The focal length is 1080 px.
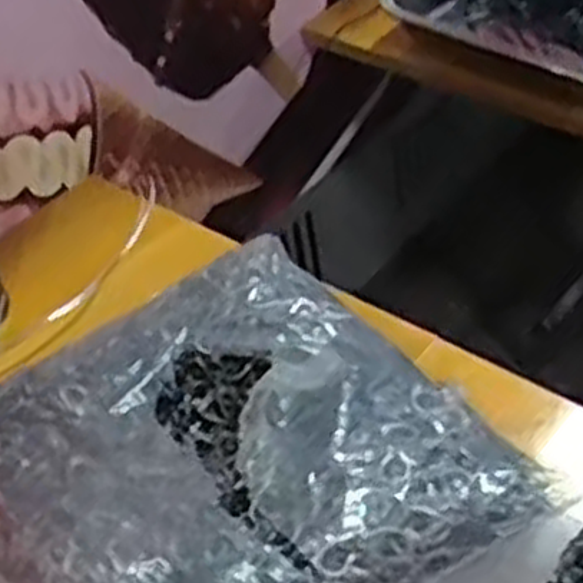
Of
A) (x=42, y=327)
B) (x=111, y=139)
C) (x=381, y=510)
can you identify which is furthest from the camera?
(x=111, y=139)

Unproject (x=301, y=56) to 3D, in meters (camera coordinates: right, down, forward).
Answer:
(0.009, -0.196, 0.902)

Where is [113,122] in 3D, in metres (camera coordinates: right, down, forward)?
(-0.127, -0.122, 0.793)

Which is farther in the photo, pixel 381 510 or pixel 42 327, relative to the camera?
pixel 42 327

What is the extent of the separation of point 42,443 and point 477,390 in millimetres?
241

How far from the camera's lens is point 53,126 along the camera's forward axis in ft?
2.497

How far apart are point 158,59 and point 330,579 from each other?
0.465 m

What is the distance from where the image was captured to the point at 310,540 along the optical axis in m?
0.470

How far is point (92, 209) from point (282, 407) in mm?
306

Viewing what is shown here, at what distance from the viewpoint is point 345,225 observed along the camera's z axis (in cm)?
116.9

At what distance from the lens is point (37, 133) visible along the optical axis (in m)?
0.753

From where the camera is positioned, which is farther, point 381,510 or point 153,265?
point 153,265

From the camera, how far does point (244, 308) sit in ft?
1.985

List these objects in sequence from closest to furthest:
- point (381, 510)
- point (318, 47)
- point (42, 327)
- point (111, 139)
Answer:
1. point (381, 510)
2. point (42, 327)
3. point (111, 139)
4. point (318, 47)

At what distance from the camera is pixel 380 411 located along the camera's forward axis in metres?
0.531

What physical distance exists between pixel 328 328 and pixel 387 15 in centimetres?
34.6

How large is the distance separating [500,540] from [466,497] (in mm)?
26

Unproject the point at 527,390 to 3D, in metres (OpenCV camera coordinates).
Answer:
(0.133, 0.056, 0.600)

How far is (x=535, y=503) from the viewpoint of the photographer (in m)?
0.503

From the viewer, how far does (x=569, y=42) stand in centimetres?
82.2

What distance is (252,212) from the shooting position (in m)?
0.959

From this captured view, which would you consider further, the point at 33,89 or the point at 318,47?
the point at 318,47

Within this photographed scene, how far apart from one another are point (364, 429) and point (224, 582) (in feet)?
0.339
